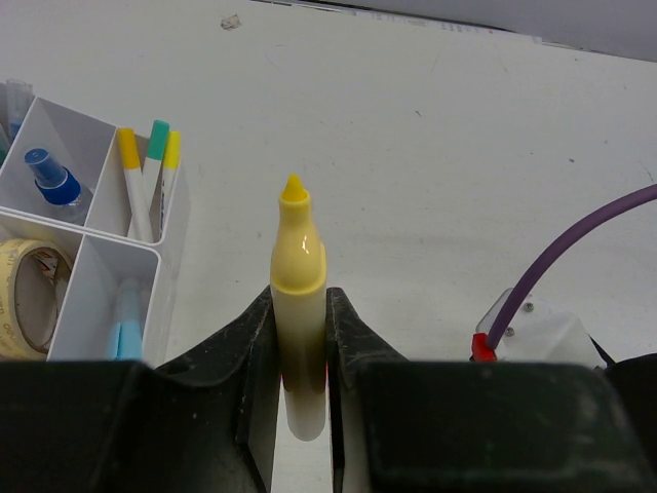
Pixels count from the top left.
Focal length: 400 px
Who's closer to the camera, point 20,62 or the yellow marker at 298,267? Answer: the yellow marker at 298,267
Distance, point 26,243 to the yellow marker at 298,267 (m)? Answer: 0.239 metres
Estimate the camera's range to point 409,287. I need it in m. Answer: 0.398 metres
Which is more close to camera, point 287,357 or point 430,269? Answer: point 287,357
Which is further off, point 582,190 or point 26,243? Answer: point 582,190
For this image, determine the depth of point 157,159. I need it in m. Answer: 0.325 metres
